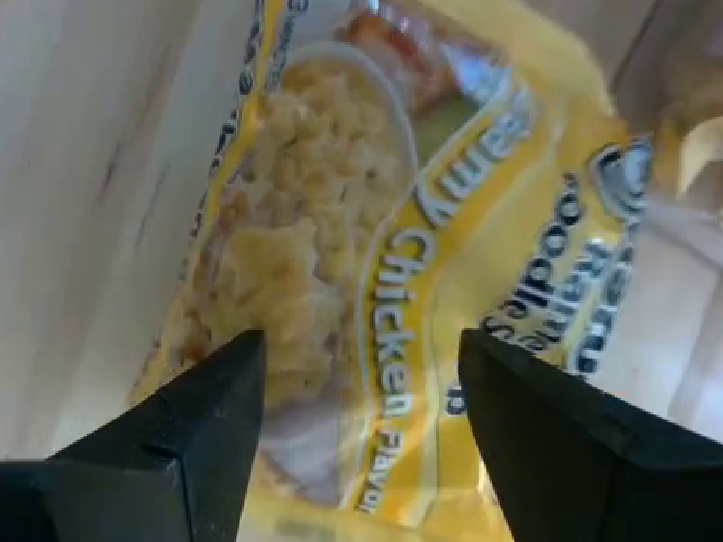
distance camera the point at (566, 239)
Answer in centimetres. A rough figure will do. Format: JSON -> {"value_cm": 11}
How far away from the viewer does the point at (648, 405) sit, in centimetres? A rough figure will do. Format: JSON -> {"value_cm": 17}
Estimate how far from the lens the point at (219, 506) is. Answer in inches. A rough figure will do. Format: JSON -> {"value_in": 3}
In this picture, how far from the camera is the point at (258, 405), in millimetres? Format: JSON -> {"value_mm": 96}
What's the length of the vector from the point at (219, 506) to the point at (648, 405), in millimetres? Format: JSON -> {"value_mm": 150}
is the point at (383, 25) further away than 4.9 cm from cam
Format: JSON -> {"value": true}
